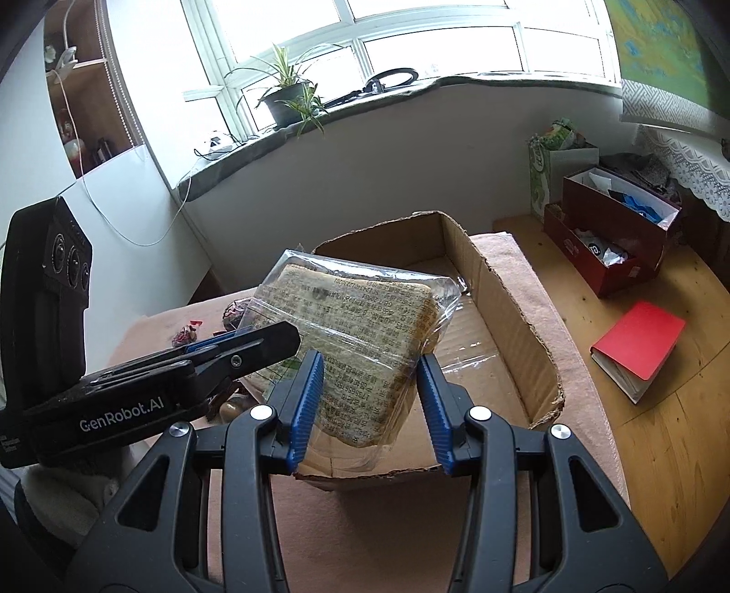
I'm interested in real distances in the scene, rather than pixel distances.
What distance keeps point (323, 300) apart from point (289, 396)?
0.216 ft

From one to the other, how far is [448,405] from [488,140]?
2.588 ft

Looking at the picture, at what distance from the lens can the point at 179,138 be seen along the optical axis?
0.761 m

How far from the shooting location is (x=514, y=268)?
29.0 centimetres

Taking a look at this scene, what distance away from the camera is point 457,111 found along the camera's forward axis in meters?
0.606

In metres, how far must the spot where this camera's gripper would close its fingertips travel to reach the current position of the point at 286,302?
0.062

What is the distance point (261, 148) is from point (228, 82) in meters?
0.931

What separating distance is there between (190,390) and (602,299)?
0.705 meters

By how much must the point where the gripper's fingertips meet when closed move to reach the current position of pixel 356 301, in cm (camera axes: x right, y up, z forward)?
(-0.6, 3.0, 0.6)

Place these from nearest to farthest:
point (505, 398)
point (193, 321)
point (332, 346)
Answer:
1. point (332, 346)
2. point (505, 398)
3. point (193, 321)

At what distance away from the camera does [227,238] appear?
2.793ft

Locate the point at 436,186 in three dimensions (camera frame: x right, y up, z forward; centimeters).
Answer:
(20.0, 29.0, 74.8)

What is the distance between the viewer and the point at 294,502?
170 millimetres

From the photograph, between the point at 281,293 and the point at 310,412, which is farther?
the point at 281,293

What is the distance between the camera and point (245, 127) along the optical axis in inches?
49.32

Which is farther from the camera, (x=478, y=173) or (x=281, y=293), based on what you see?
(x=478, y=173)

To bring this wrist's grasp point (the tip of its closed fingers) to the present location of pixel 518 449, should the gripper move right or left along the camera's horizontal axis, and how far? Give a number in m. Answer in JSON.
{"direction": "right", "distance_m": 0.043}

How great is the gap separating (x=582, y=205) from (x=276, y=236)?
0.876 metres

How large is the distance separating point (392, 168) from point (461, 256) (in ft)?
1.711

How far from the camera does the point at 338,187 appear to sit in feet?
2.463

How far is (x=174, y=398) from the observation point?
6.8cm

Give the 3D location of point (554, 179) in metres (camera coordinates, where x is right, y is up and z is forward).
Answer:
(0.509, 0.294, 0.597)

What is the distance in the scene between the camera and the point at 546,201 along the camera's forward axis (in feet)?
2.161

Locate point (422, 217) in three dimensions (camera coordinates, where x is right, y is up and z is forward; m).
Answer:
(0.065, 0.082, 0.315)

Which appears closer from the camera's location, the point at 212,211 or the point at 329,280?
the point at 329,280

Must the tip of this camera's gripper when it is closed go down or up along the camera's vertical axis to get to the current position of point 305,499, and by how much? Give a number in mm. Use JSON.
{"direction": "down", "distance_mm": 129}

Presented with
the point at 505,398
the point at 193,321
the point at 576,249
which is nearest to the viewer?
the point at 505,398
